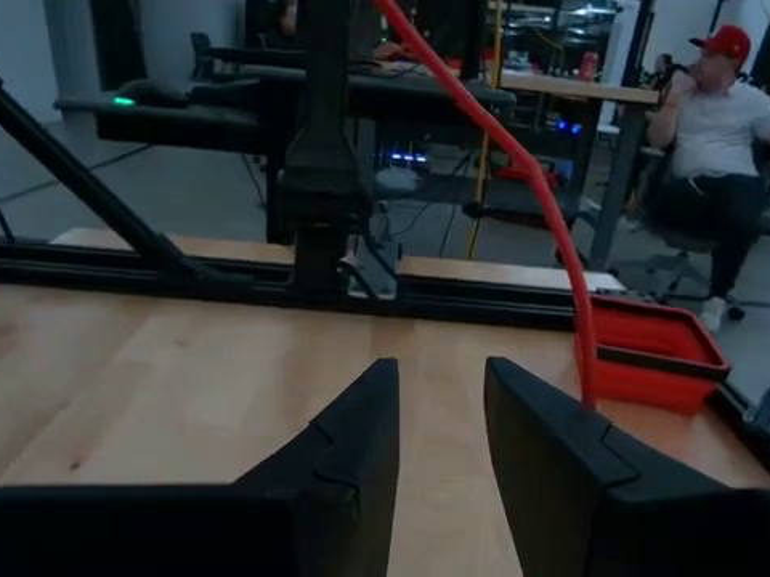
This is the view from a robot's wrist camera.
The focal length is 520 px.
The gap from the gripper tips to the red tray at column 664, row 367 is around 37.0 centimetres.
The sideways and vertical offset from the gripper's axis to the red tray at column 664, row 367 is 20.6 centimetres to the right and 14.7 centimetres down.
